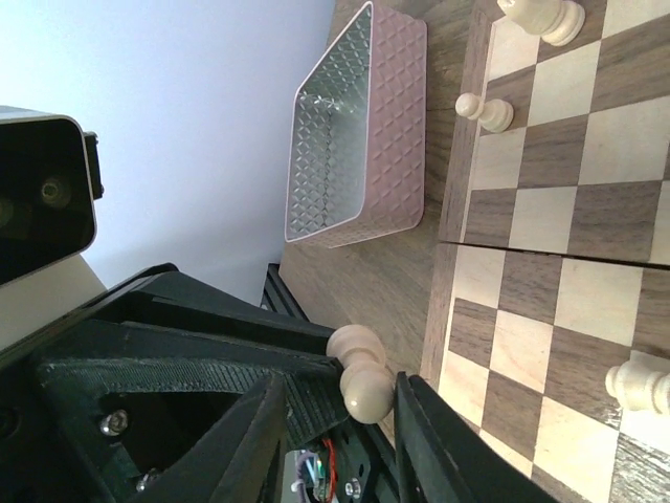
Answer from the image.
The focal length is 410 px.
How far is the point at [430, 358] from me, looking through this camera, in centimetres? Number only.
23.9
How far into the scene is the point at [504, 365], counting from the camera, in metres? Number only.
0.191
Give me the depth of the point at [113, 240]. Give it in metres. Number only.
0.571
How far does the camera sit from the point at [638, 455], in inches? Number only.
5.4
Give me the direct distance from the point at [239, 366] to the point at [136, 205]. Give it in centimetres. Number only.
53.8
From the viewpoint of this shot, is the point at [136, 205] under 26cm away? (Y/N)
N
